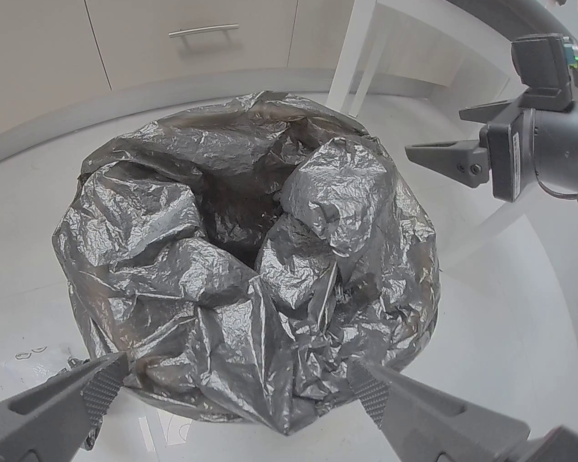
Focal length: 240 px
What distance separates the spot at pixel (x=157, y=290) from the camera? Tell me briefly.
Estimated at 3.7 inches.

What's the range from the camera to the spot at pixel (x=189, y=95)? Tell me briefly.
Its depth is about 22.5 inches.

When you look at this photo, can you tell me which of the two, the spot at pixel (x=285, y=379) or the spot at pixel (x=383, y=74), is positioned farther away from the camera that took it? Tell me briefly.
The farther one is the spot at pixel (x=383, y=74).

